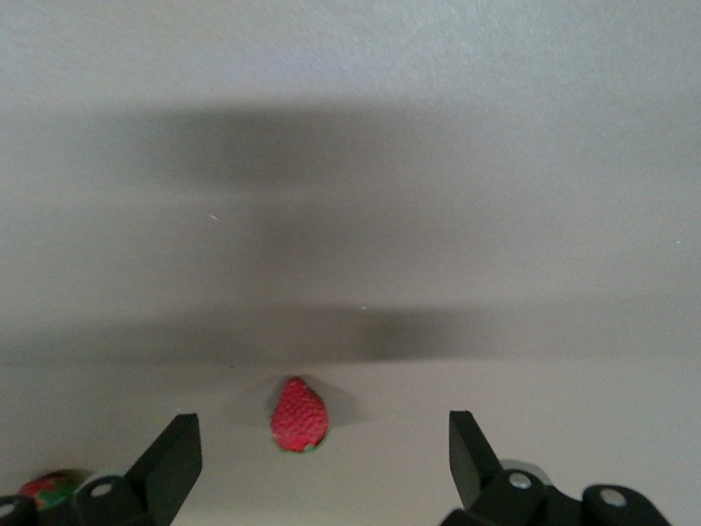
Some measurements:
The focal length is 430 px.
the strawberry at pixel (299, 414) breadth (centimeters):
3.0
